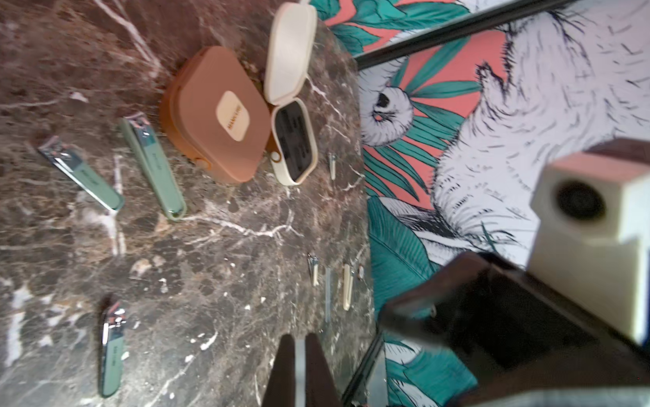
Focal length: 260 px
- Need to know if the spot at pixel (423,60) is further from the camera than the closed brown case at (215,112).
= Yes.
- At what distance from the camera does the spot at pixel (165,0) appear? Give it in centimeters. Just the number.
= 22.3
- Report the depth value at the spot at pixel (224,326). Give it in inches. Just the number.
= 10.7
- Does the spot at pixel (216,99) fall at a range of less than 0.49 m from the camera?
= Yes.
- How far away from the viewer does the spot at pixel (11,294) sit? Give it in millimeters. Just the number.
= 131
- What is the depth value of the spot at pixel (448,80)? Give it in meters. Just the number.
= 0.708
